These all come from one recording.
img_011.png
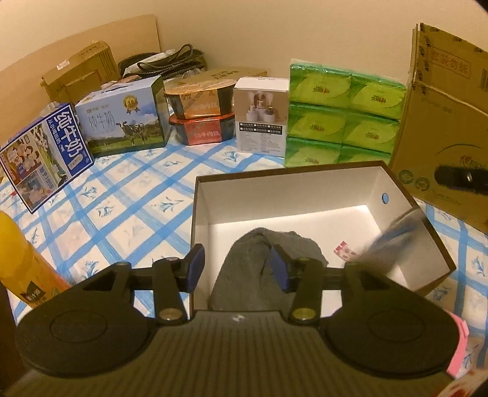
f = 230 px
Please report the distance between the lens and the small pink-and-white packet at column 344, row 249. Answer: 14.3 inches
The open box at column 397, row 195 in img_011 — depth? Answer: 12.8 inches
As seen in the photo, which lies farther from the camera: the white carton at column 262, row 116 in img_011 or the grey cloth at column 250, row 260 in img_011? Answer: the white carton
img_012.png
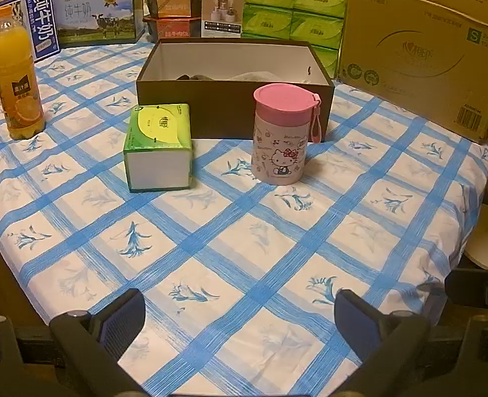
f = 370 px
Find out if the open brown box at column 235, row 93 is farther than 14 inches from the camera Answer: yes
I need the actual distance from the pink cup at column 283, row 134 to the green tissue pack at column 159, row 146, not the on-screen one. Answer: 7.0 inches
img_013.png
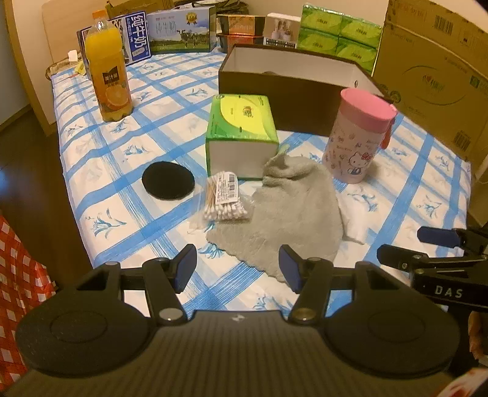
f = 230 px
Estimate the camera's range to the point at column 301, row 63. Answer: 20.7 inches
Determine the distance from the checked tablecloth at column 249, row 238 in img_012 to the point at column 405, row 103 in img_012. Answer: 21.9 inches
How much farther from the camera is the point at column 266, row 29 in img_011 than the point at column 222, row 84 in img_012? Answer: 12.4 inches
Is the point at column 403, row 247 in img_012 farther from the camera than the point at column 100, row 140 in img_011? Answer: no
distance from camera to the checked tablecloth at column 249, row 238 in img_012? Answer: 19.7 inches
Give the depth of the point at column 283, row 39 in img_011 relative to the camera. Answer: 35.3 inches
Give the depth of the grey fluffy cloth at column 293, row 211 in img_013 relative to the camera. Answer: 11.7 inches
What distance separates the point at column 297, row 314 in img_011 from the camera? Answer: 2.4 inches
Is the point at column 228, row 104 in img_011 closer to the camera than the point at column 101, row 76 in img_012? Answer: yes
